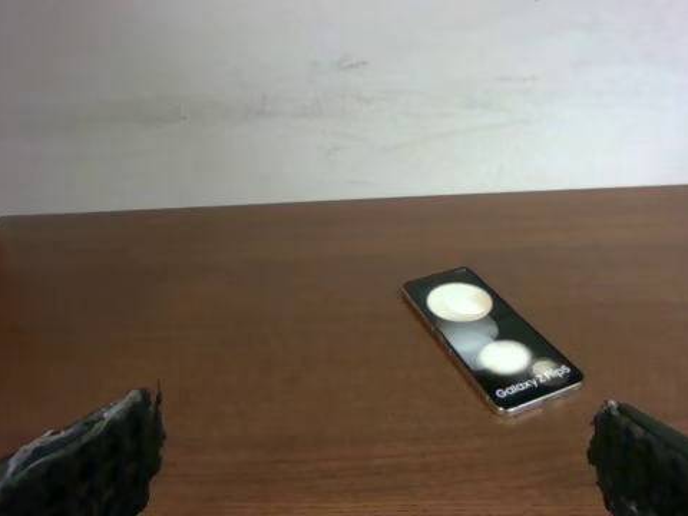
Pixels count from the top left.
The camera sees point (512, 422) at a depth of 291 mm.
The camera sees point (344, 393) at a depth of 331 mm.
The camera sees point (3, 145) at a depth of 631 mm.
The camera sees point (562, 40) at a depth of 506 mm.
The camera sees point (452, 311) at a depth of 396 mm.
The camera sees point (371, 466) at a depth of 278 mm.
